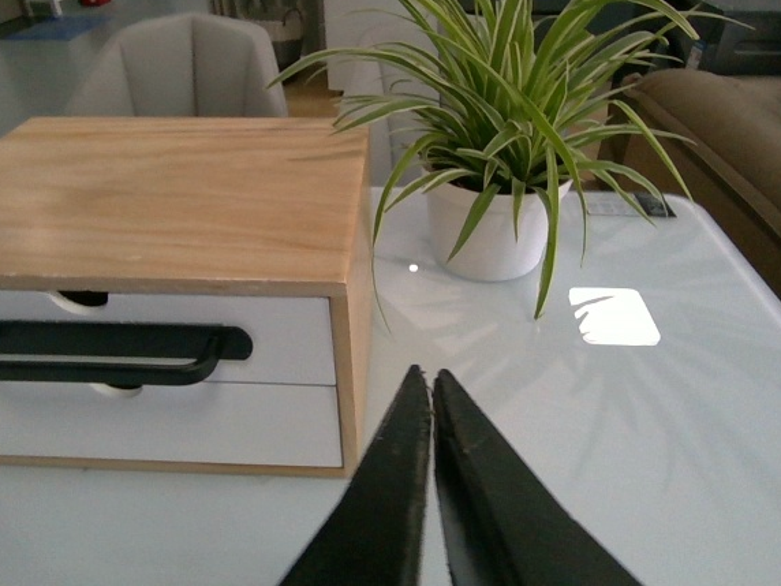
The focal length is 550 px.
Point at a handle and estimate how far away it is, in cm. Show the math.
Location: (30, 343)
Endpoints: (98, 381), (100, 323)
Size in pixels = √((100 − 98)² + (381 − 323)²) = 58 px
True size ≈ 3.8 cm
Depth = focal length × true size ÷ size in pixels = 550 × 3.8 ÷ 58 = 36.0 cm
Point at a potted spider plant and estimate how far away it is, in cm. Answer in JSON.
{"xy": [512, 118], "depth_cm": 55.1}
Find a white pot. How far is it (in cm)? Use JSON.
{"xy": [490, 257], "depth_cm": 64.0}
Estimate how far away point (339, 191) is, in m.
0.428
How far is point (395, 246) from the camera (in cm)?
74.7
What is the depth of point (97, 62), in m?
1.108
